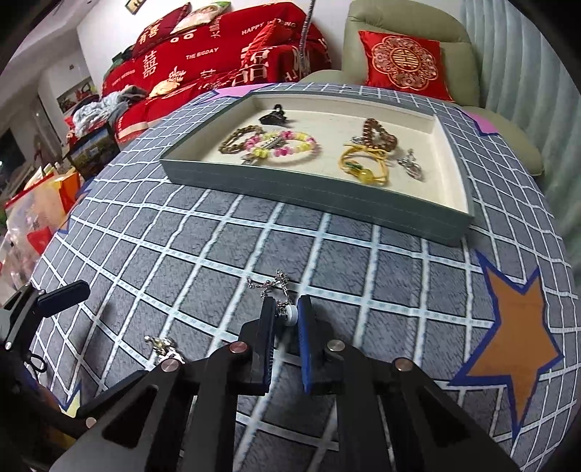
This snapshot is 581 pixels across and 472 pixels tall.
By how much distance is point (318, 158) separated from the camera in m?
0.209

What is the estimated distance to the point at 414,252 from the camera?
14.0 centimetres

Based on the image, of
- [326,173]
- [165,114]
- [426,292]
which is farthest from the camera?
[165,114]

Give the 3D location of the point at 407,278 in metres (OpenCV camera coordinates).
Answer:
(0.080, 0.020, 0.129)

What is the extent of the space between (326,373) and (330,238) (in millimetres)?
101

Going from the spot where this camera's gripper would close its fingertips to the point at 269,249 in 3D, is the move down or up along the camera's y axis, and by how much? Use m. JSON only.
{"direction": "up", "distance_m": 0.036}

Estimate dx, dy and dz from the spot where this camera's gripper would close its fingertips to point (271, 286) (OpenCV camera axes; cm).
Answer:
(-0.9, -1.2, 1.1)

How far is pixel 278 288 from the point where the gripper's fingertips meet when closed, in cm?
1.6

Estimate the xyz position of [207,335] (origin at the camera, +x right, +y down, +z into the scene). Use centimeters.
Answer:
(-4.8, 5.4, 12.6)

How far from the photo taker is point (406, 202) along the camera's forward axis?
12.8 cm

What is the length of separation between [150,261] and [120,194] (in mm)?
161

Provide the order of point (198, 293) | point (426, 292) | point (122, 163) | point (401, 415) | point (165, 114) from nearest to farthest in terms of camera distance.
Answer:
point (401, 415) → point (426, 292) → point (198, 293) → point (122, 163) → point (165, 114)

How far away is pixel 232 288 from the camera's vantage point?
143 millimetres

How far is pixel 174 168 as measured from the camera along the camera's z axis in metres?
0.200

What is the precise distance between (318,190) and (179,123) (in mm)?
381

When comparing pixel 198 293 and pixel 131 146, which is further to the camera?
pixel 131 146

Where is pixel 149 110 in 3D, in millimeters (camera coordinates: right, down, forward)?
(-885, -897, 1054)

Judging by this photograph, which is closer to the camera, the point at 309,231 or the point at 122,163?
the point at 309,231

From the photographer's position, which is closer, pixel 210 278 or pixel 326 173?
pixel 210 278

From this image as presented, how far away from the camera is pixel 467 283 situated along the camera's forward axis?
11.9 cm

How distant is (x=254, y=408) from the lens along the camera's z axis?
0.321ft

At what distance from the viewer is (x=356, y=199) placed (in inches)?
5.72

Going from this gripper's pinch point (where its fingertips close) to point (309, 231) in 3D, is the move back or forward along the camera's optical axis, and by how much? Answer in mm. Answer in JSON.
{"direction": "forward", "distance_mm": 32}

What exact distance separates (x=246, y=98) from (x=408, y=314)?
358mm

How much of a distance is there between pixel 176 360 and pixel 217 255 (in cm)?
9.8

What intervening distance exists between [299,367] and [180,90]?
152.3 centimetres

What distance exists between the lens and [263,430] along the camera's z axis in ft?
0.295
